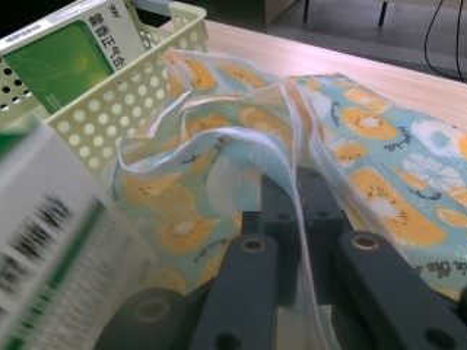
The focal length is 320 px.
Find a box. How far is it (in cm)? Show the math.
Pixel: (73, 47)
Endpoints: (22, 78), (131, 23)
Span in the image = sqrt((131 - 22)^2 + (78 - 23)^2) = 122 px
Real span ≈ 13.5 cm
Distance = focal length * real span / span in the image = 320 * 13.5 / 122 = 35.4 cm
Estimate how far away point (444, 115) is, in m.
0.311
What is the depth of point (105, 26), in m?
0.363
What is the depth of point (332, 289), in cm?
7.7
